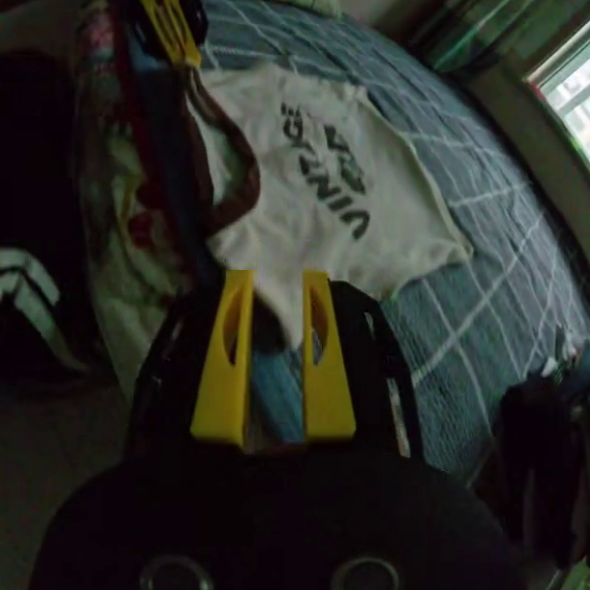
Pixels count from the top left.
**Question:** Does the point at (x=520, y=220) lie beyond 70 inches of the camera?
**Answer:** No

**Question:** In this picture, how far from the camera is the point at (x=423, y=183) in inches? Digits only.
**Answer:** 18.2

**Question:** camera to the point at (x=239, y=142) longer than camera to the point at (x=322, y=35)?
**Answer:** No

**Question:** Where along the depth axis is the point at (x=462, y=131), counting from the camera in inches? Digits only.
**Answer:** 33.7

